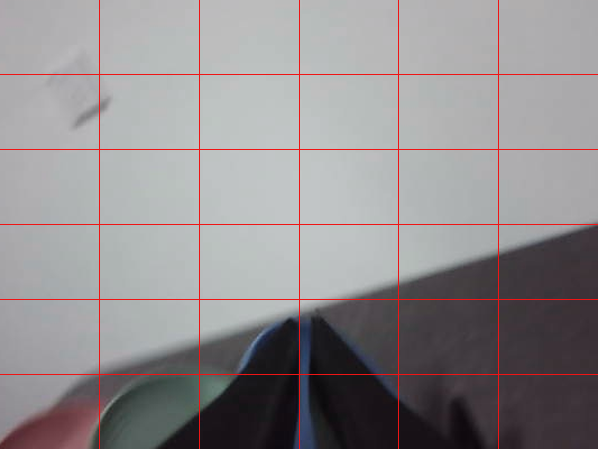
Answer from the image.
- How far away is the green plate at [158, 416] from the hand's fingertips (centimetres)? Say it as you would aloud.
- Forty centimetres
